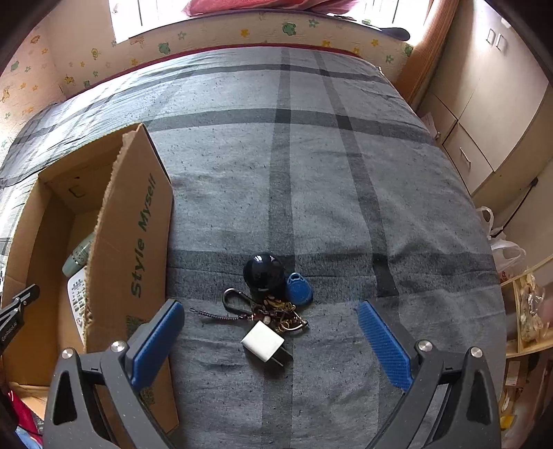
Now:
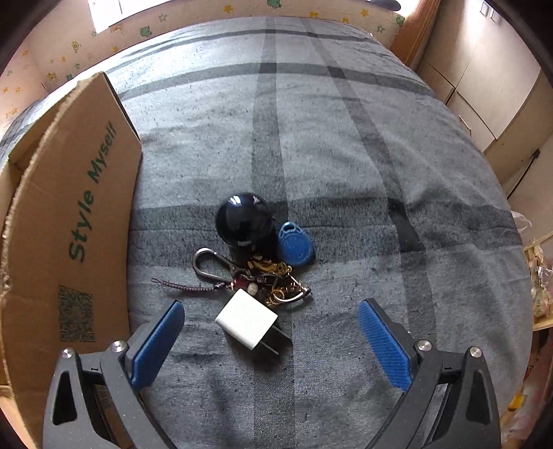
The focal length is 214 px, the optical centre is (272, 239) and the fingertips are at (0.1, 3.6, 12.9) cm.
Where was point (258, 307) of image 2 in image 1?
[271, 332]
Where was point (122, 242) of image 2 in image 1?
[163, 276]
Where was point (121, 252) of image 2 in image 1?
[162, 285]
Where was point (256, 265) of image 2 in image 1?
[270, 303]
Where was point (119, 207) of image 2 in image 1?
[160, 248]
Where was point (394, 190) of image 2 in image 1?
[380, 245]
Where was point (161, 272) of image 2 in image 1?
[197, 304]
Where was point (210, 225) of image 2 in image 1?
[235, 270]
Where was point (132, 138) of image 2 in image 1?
[166, 185]
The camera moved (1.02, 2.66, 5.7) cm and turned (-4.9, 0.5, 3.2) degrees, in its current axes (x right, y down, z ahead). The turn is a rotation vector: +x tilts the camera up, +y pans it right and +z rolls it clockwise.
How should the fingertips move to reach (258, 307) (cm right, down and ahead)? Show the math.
Match in image 1: (271, 332)
Lens distortion: small
Corrected for the turn = (271, 332) rotated by (4.9, -0.5, -3.2) degrees = (274, 311)
Disparity in x = 274 - 258 = 16 px
Pixels from centre = 274 - 272 = 2 px
Depth = (focal length · move right - pixels from centre · move ahead) / disparity = (214 · 1.02 - 2 · 5.7) / 16 = (218.28 - 11.4) / 16 = 206.88 / 16 = 12.9 cm
Right of the camera = (x - centre x) · depth / focal length = (258 - 272) · 12.9 / 214 = -0.8 cm
Down from the camera = (y - centre y) · depth / focal length = (307 - 239) · 12.9 / 214 = 4.1 cm
Offset = (right, down, depth) - fingertips = (-0.8, 4.1, 12.9) - (0.1, 3.6, 12.9) = (-0.9, 0.5, 0.0) cm
Would closing now pinch that exact spot? yes
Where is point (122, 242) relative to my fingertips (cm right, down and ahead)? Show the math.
Match in image 1: (163, 276)
Lens distortion: too large to triangulate
Depth by eye ≈ 14.6 cm
Right of the camera ≈ -12.5 cm
Down from the camera ≈ 0.2 cm
Offset = (right, down, depth) - fingertips = (-12.5, 0.2, 14.6) - (0.1, 3.6, 12.9) = (-12.6, -3.4, 1.7) cm
Would closing now pinch that exact spot? no
